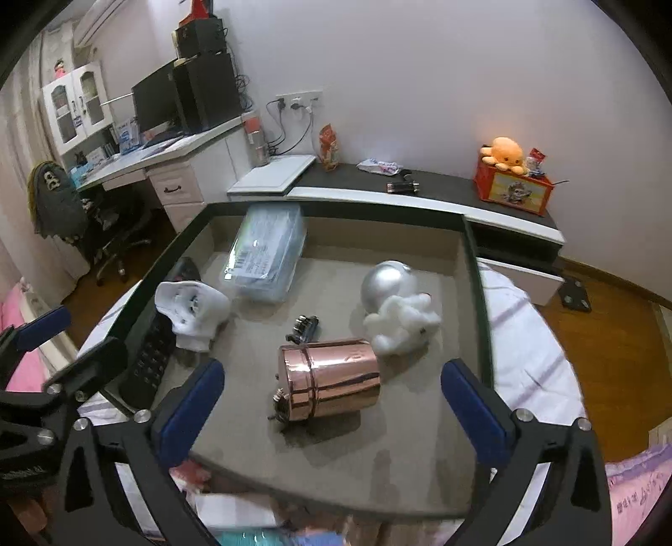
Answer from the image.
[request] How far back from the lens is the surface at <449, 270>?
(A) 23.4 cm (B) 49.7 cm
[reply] A
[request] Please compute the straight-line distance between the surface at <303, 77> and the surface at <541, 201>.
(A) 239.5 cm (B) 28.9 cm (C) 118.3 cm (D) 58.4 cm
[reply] C
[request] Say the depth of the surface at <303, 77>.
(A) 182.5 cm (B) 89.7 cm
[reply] B
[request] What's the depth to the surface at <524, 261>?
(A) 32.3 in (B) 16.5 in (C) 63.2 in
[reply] A
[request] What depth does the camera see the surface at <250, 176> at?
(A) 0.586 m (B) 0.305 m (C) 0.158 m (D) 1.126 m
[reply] D
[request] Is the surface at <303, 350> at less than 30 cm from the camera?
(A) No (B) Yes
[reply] B
